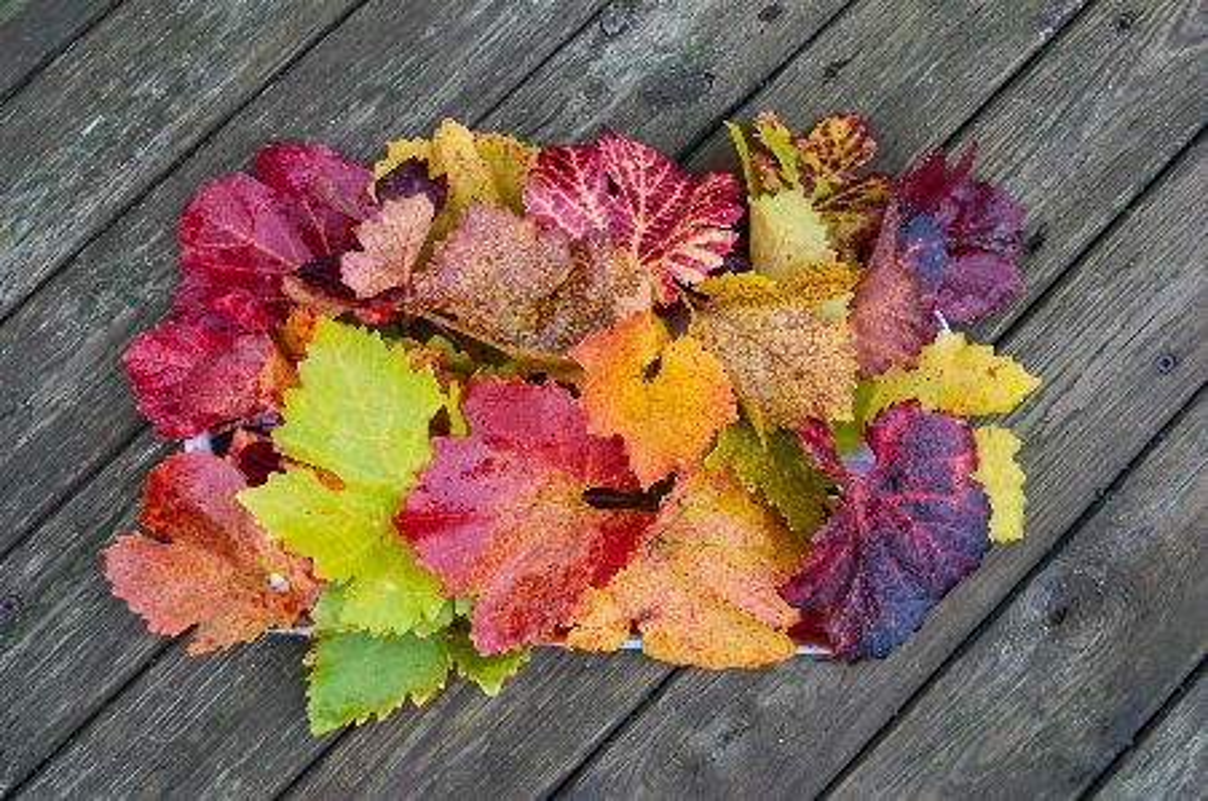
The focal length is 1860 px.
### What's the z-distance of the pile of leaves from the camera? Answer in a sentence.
Judging by eye, the pile of leaves is 82.4 centimetres from the camera.

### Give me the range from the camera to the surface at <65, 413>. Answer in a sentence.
The camera's distance to the surface at <65, 413> comes out to 98.3 centimetres.

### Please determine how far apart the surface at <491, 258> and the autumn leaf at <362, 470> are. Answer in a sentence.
From the surface at <491, 258> to the autumn leaf at <362, 470> it is 11.1 centimetres.

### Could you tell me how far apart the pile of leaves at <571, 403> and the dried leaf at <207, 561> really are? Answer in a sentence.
Between the pile of leaves at <571, 403> and the dried leaf at <207, 561>, the distance is 21.1 centimetres.

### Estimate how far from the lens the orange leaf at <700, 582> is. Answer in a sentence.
The distance between the lens and the orange leaf at <700, 582> is 87.0 centimetres.

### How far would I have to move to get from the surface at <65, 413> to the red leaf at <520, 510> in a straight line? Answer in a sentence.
In the real scene, the surface at <65, 413> and the red leaf at <520, 510> are separated by 29.1 centimetres, point to point.

